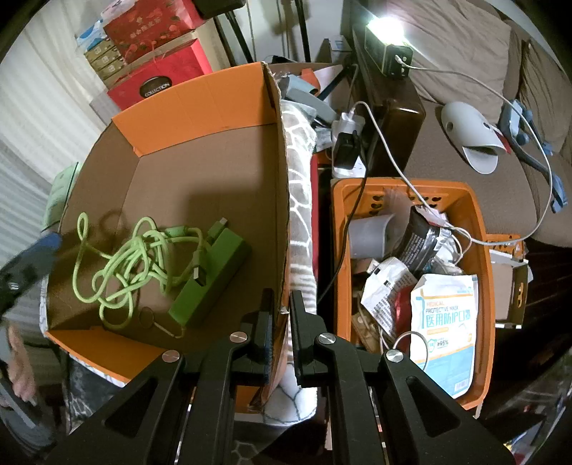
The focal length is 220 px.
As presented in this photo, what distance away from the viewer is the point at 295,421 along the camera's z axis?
0.147 meters

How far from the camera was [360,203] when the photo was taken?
1.052 feet

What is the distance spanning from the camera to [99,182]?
8.46 inches

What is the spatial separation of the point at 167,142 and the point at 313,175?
24.1cm

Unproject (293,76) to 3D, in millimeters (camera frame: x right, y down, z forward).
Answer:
(37, -479, 523)

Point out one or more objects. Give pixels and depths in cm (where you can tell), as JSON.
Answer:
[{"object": "cardboard box", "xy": [214, 150], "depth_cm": 26.7}, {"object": "green cable", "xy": [136, 260]}, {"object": "green block", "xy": [211, 275], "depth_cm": 17.9}]

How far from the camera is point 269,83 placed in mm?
203

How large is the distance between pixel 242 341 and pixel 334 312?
202 millimetres

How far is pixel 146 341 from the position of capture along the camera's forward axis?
0.189 meters

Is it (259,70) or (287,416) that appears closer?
(287,416)

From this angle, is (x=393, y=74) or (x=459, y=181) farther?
(x=459, y=181)

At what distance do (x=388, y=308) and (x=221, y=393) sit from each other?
23.6 centimetres

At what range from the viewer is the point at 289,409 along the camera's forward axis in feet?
0.494

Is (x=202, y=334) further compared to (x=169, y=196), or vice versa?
(x=169, y=196)

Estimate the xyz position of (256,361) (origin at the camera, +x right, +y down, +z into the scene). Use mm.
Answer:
(-9, 45, 71)

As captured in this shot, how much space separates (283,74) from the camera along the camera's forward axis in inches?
21.78

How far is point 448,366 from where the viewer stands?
0.583 ft

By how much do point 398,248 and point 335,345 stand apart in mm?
232
